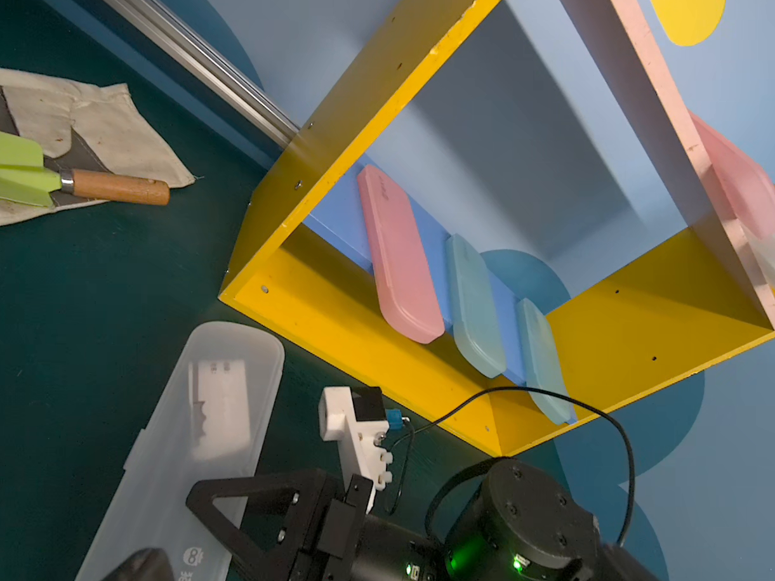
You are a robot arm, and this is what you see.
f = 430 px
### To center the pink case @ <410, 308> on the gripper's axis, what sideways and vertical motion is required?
2.5 centimetres to the right, 8.3 centimetres down.

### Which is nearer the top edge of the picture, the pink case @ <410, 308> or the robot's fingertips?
The pink case @ <410, 308>.

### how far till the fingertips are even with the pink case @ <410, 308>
About 28.2 centimetres.

